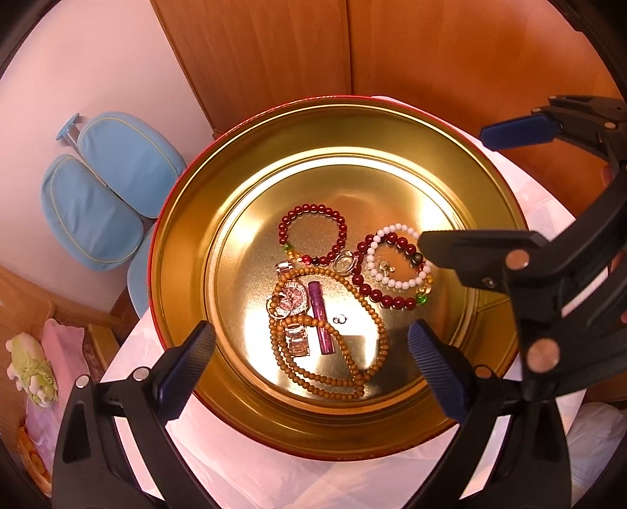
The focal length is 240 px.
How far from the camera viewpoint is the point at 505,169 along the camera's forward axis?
0.231 m

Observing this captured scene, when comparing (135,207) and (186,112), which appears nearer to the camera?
(135,207)

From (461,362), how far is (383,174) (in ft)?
0.580

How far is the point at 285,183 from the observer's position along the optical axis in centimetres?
22.1

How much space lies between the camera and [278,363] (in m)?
0.175

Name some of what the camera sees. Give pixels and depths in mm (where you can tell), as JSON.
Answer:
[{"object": "pink watch", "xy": [292, 299], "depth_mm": 194}, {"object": "white bead bracelet", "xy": [398, 256]}, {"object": "dark red bead bracelet", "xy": [312, 234]}, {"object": "round gold tin", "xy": [184, 242], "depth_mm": 185}, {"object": "purple tube", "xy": [320, 317], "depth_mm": 184}, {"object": "long brown bead necklace", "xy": [333, 376]}]

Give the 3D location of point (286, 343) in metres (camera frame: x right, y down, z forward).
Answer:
(-0.019, 0.069, 0.182)

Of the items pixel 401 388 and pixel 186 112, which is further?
pixel 186 112

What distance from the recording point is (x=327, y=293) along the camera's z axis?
19.4 cm

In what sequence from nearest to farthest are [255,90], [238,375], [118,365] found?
[238,375] < [118,365] < [255,90]

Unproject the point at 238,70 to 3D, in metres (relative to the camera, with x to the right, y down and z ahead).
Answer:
(-0.205, -0.524, 0.500)

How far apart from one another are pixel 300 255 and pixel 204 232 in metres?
0.090

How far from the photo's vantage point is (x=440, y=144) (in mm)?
158

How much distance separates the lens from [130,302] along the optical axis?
102.8 cm

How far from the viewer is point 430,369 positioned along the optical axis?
0.283 ft

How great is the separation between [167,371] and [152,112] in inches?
40.04

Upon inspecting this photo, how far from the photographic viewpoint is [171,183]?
0.598 metres

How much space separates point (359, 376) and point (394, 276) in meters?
0.086
